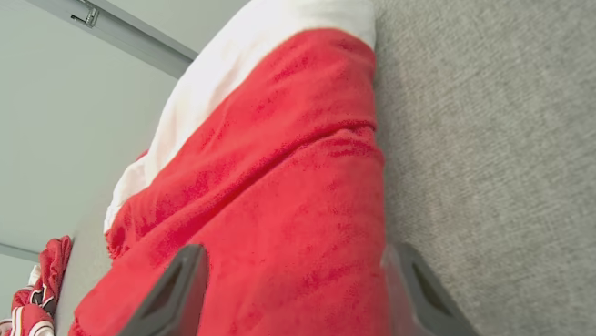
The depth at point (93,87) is 31 inches.
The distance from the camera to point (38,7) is 26 inches.
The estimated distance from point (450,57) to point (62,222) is 48 inches.
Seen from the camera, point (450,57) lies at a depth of 6 inches.
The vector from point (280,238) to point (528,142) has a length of 3 inches.
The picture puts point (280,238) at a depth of 5 inches.
